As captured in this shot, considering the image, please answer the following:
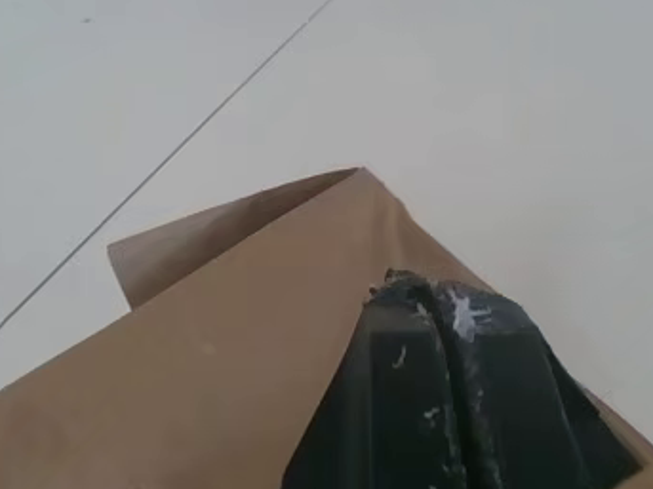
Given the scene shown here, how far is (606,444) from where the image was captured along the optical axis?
6.5cm

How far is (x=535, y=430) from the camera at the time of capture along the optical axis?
0.207 ft

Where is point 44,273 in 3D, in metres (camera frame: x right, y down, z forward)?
(-0.116, 0.012, 0.317)

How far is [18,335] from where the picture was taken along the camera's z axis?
29.3cm

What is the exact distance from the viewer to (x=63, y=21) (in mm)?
487

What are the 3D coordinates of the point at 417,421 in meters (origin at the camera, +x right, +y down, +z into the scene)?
(0.008, 0.015, 0.064)

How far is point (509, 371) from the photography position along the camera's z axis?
0.226ft

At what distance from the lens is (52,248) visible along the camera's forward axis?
32.7cm

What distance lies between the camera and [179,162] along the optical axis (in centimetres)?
36.1

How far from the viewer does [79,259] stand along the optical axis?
1.051ft

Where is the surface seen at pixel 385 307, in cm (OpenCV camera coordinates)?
(0.6, 0.7, 8.3)

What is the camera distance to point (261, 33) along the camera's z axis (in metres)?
0.44
